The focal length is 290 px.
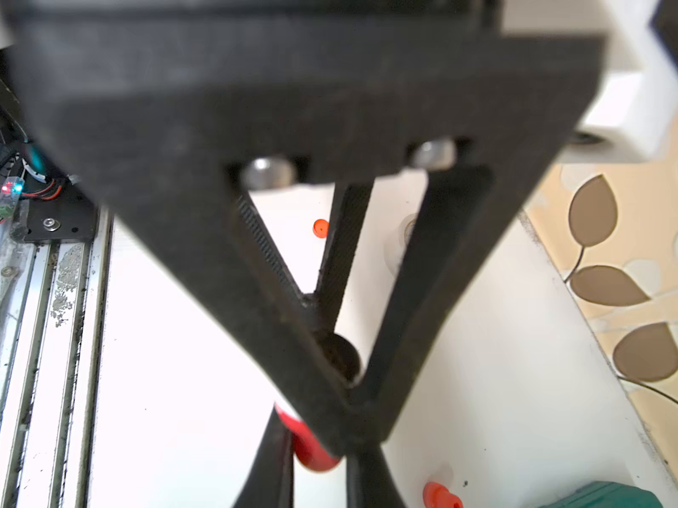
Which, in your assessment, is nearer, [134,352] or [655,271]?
[134,352]

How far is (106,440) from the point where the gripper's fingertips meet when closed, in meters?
0.277

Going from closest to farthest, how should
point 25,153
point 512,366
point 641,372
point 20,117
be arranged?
1. point 20,117
2. point 25,153
3. point 512,366
4. point 641,372

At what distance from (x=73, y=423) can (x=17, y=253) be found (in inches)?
6.94

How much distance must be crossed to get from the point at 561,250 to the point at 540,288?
0.342 feet

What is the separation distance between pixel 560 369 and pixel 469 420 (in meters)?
0.196

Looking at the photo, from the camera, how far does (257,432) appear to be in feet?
0.951

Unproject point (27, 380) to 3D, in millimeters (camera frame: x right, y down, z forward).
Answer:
(-285, 108, 242)

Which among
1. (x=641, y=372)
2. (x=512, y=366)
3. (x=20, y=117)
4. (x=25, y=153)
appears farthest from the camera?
(x=641, y=372)

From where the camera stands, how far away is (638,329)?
0.490 m

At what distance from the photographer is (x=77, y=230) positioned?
0.297 metres

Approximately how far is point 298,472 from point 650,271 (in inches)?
24.95

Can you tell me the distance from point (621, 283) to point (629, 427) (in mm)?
204

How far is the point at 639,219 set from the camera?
0.477 m

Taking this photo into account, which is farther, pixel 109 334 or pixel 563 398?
pixel 563 398

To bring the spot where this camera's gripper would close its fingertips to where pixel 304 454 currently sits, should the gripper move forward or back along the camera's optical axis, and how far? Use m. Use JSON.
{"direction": "back", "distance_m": 0.025}

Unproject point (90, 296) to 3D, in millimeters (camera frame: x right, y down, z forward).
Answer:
(-265, 42, 285)

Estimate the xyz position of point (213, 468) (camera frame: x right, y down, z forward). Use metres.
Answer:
(-0.120, 0.190, 0.266)

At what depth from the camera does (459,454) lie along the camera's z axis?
1.158 ft

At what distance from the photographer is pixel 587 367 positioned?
48.4 centimetres

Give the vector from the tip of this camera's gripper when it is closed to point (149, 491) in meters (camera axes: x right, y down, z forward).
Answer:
(-0.162, 0.147, 0.148)

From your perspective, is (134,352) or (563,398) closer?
(134,352)

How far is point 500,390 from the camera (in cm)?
41.0

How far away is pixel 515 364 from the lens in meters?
0.438

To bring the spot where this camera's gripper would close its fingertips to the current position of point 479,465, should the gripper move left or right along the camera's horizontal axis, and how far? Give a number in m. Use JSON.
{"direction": "right", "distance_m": 0.171}

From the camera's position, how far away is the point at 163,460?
10.04 inches

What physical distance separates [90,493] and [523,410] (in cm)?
49.5
